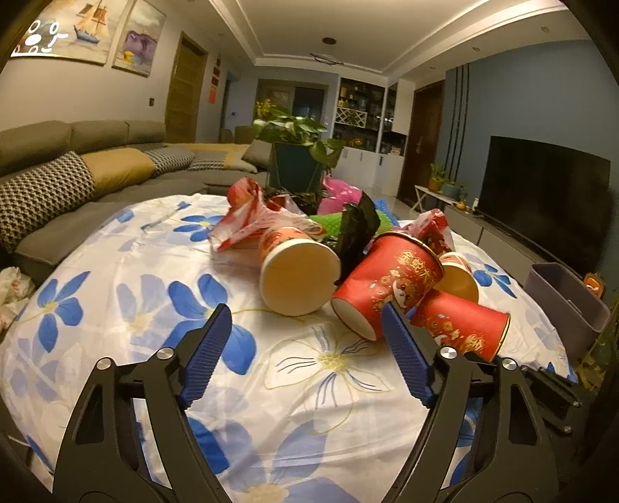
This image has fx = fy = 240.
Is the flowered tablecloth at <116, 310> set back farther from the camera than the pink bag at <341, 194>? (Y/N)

N

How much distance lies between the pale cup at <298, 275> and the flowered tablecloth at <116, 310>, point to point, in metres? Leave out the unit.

0.171

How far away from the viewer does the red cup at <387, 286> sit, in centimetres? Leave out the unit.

18.3

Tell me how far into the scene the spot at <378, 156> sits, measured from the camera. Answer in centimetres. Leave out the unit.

465.3

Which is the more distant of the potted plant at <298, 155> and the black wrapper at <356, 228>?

potted plant

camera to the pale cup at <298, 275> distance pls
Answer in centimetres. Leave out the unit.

20.2

